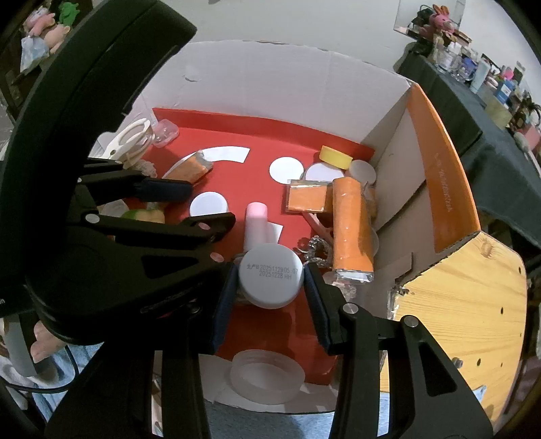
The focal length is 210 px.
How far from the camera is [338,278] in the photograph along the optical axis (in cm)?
12.9

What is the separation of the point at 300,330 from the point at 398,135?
16.6 cm

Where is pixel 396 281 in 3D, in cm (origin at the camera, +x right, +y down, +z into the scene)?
(7.1, 3.7, 9.7)

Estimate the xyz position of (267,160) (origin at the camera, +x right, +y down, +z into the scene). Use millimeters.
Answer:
(-1, -54, 199)

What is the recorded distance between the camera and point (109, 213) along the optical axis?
15.4cm

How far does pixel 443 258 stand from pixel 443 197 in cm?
2.6

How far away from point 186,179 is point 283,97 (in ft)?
0.37

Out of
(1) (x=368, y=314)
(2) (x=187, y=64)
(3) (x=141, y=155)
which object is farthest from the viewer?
(3) (x=141, y=155)

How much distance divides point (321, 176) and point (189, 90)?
15.8 cm

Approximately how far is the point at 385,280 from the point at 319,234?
0.214ft

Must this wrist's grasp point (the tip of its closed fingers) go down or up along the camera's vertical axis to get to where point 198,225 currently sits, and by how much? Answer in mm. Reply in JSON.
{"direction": "up", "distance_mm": 31}

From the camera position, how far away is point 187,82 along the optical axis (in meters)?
0.17

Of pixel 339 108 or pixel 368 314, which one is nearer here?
pixel 368 314

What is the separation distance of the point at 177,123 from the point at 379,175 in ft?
0.75

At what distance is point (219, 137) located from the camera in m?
0.21

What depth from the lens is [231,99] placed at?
17.7cm

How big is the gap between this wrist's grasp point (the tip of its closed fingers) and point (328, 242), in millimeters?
49

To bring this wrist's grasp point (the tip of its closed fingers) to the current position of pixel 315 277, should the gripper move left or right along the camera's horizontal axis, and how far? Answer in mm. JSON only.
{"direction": "right", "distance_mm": 22}

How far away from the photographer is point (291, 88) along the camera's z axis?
152mm

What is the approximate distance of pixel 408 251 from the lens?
93 mm

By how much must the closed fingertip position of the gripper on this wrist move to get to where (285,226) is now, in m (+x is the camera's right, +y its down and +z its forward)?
(0.013, -0.028, 0.038)

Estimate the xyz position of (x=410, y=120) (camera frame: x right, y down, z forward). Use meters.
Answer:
(0.103, -0.069, 0.114)

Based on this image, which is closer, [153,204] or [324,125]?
[153,204]

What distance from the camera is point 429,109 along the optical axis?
0.275 feet

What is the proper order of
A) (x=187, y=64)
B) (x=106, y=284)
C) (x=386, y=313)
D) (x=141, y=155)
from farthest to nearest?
1. (x=141, y=155)
2. (x=187, y=64)
3. (x=386, y=313)
4. (x=106, y=284)

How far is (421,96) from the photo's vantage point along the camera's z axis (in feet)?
0.31

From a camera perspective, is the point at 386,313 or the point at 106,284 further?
the point at 386,313
